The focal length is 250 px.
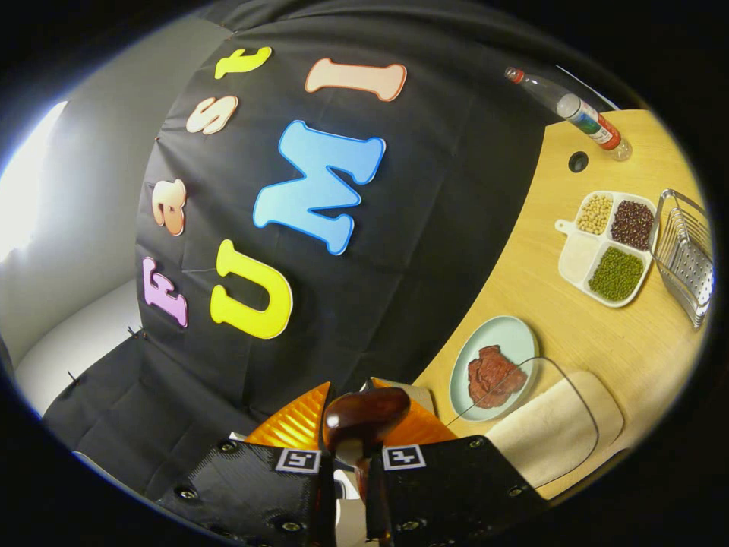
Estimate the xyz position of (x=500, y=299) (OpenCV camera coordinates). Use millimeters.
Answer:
(293, 62, 465)

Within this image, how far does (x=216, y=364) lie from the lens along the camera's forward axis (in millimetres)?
755

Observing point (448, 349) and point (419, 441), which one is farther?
point (448, 349)

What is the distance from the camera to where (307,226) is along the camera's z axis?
60.0 cm

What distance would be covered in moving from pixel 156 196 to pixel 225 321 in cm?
66.2

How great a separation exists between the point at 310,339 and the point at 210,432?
79.0 centimetres

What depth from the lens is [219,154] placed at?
0.586 meters

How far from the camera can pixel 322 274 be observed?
0.638 meters

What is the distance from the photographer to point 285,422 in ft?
0.293

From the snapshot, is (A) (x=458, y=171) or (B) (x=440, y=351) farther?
(B) (x=440, y=351)

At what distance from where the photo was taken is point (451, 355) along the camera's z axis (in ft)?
1.785

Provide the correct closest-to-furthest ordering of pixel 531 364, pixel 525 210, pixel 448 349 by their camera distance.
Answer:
1. pixel 531 364
2. pixel 525 210
3. pixel 448 349

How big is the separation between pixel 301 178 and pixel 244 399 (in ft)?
3.012

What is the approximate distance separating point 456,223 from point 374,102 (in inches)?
16.22

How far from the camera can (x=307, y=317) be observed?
26.69 inches

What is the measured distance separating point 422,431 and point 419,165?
576 mm

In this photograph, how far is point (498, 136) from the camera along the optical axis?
44.8 cm

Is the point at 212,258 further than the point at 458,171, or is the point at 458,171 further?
the point at 212,258

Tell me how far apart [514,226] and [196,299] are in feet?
3.402

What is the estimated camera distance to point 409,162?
1.698ft

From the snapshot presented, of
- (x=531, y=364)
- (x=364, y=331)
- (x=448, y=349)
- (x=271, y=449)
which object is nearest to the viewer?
(x=271, y=449)

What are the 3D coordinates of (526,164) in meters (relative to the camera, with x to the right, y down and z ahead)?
(0.419, -0.315, 0.458)

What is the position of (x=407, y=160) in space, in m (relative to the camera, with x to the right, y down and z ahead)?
(0.106, -0.303, 0.517)
